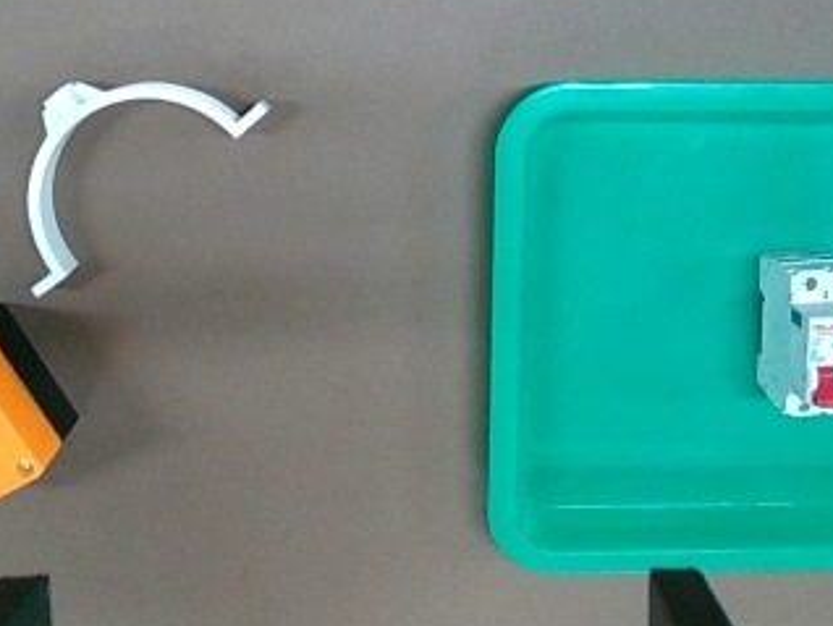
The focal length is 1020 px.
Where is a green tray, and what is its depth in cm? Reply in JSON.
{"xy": [622, 323], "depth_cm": 53.9}
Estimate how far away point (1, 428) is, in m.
0.477
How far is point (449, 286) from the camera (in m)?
0.531
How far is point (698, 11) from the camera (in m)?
0.500
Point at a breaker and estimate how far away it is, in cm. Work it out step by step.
Pixel: (821, 333)
Opposite edges: (821, 255), (821, 412)
Apparent span = 412 - 255 = 157 px
True span ≈ 7.7 cm
Depth = focal length * true span / apparent span = 1020 * 7.7 / 157 = 50.0 cm
